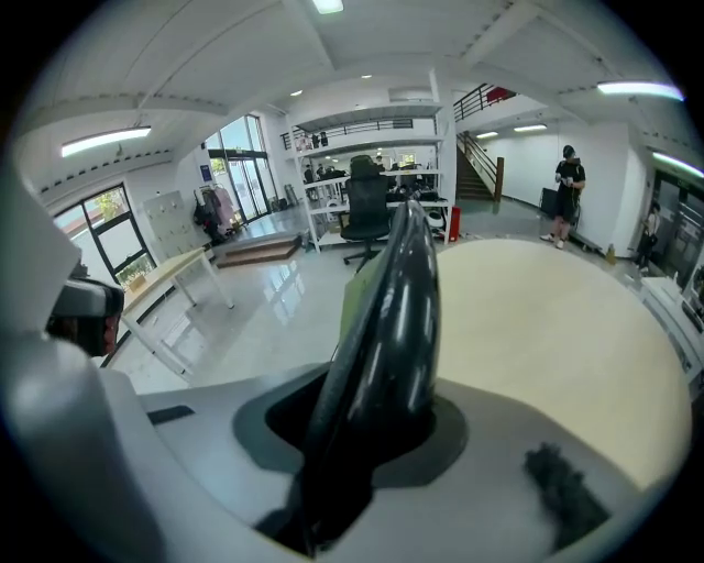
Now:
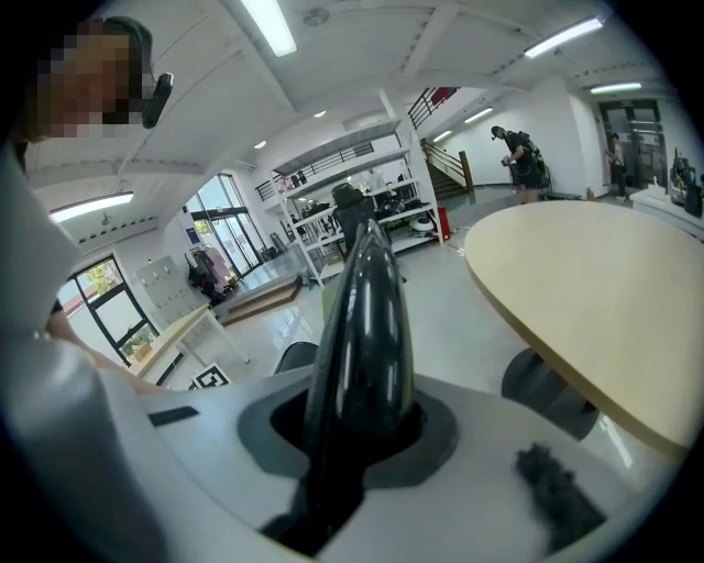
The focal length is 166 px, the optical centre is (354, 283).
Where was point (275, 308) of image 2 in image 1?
[270, 262]
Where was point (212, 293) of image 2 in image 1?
[214, 233]
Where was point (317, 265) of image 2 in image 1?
[319, 230]
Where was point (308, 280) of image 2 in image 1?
[307, 243]
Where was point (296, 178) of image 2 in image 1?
[317, 139]
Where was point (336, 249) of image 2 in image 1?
[337, 219]
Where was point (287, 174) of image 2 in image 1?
[310, 132]
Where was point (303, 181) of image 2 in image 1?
[323, 144]
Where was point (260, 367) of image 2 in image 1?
[243, 315]
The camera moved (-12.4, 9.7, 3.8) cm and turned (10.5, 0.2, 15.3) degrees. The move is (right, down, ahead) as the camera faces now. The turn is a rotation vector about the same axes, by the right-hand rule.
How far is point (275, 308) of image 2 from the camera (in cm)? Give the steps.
In image 1: (270, 262)
Lens distortion: small
Without the rotation = (270, 262) rotated by (-10.5, -0.2, -15.3) degrees = (270, 315)
Parallax in y = 315 - 308 = 7 px, too small to triangulate
Depth by eye ≈ 250.2 cm
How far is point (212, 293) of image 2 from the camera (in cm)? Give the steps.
In image 1: (214, 233)
Lens distortion: too large to triangulate
Depth by eye ≈ 343.6 cm
